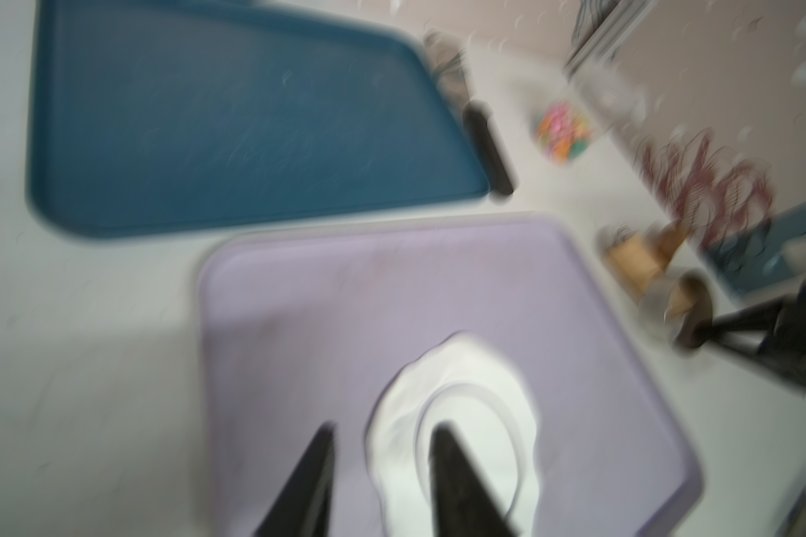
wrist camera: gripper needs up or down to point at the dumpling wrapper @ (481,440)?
Go down.
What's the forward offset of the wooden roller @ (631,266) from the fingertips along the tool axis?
About 246 millimetres, forward only.
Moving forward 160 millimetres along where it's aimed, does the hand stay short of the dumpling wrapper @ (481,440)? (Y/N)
N.
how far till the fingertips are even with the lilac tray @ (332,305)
Around 123 millimetres forward.
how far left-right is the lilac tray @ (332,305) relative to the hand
Probably 38 millimetres left.
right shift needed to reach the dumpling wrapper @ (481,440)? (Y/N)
Y.
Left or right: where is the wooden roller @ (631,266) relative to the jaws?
Looks like right.
